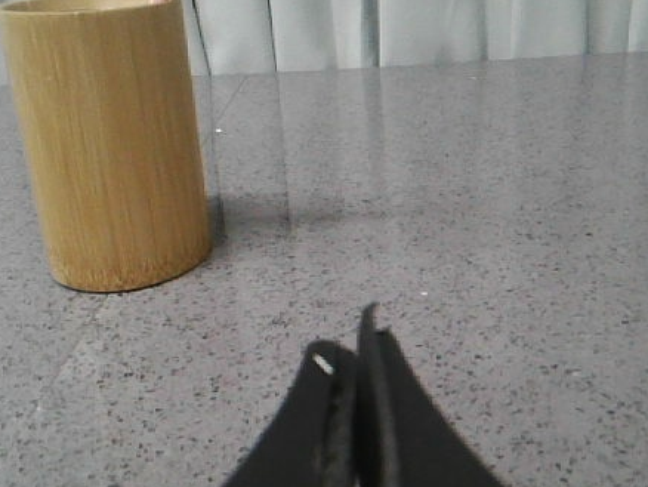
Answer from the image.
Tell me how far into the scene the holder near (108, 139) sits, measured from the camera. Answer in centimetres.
31.8 centimetres
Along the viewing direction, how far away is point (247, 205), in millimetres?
437 millimetres
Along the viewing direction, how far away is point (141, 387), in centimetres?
28.3 centimetres
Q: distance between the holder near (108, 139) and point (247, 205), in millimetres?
130 millimetres
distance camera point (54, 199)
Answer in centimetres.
33.6 centimetres
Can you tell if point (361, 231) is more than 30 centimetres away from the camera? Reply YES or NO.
YES
